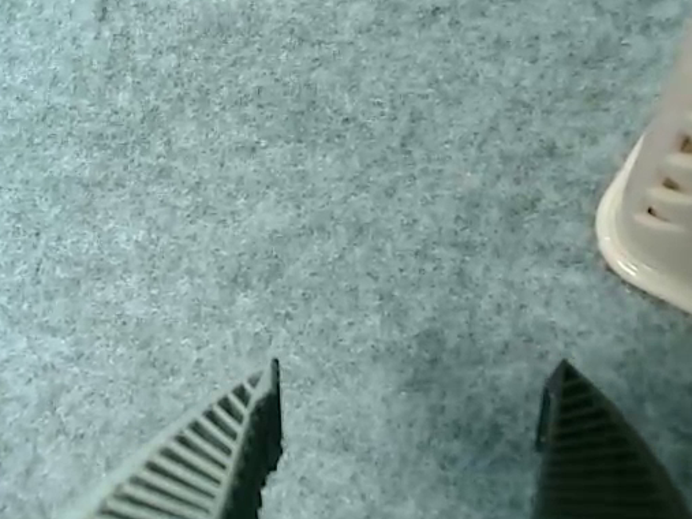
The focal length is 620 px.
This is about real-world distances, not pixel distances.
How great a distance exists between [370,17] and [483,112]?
46mm

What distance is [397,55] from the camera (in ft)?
0.61

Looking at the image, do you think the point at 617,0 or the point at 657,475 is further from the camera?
the point at 617,0

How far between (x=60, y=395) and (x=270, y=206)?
0.267 ft

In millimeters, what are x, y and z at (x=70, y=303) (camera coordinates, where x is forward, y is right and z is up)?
(183, -82, -13)

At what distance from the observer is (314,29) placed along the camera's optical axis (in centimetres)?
19.0

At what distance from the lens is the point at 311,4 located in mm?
192

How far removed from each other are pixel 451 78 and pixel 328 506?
124 mm

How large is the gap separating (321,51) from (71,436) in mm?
134

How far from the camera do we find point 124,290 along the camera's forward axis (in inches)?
7.15

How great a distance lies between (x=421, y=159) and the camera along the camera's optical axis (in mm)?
178

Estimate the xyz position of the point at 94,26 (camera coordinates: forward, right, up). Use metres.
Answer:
(0.201, -0.081, 0.075)

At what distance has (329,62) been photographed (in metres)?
0.19

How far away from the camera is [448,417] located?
16.4 cm

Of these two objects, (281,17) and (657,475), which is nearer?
(657,475)

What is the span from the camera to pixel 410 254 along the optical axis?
17.3 cm

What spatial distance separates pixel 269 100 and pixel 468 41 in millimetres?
61

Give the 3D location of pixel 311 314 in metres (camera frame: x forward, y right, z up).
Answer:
(0.173, -0.010, -0.016)

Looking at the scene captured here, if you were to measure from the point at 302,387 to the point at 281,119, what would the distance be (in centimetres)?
7.9

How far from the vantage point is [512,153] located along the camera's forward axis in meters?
0.17
